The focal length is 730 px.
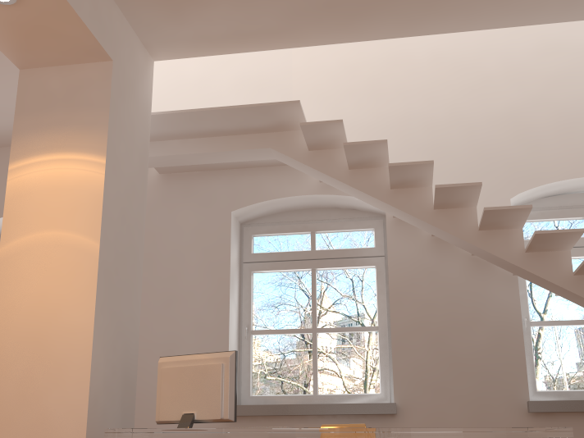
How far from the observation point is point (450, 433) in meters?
3.45

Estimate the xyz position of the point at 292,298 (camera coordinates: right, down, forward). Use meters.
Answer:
(0.00, 0.89, 8.05)

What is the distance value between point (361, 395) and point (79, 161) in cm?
297

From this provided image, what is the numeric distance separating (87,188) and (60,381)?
1134mm

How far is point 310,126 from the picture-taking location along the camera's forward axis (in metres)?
5.13

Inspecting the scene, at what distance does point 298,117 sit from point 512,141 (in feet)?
6.09

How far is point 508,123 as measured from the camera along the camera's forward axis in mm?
6049

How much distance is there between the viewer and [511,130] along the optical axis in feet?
19.8

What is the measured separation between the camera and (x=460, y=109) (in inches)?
242

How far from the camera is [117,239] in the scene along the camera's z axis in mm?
4457

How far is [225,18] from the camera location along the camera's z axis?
4839 millimetres

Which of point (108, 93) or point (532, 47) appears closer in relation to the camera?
point (108, 93)

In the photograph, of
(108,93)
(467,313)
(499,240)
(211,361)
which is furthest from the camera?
(467,313)

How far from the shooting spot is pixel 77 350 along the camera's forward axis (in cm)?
401

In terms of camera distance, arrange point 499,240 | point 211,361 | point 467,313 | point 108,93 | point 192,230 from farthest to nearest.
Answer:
point 192,230 > point 467,313 > point 499,240 > point 108,93 > point 211,361

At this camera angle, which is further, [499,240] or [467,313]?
[467,313]

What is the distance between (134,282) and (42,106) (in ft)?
4.08

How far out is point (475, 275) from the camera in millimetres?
5704

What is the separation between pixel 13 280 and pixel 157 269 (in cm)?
200

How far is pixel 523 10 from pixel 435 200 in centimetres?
135

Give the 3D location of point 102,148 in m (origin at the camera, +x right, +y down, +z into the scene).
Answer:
(-1.14, -0.43, 4.38)

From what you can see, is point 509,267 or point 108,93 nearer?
point 108,93

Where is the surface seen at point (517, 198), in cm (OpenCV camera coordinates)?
(183, -17, 594)
